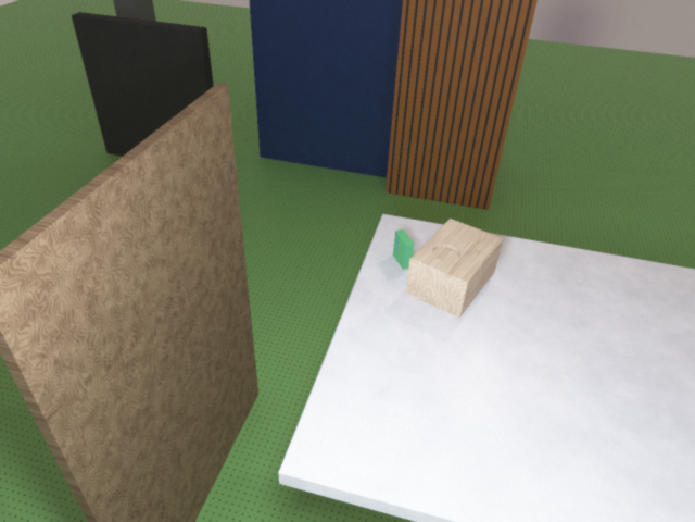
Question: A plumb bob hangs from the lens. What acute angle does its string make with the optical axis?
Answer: approx. 52 deg

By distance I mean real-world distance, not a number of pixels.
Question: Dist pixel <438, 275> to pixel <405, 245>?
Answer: approx. 10.9 cm

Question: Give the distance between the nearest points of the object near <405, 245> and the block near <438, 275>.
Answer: approx. 2.7 cm

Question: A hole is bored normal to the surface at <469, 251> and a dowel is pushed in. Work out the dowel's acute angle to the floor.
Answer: approx. 90 deg

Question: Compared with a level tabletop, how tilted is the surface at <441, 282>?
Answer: approx. 90 deg

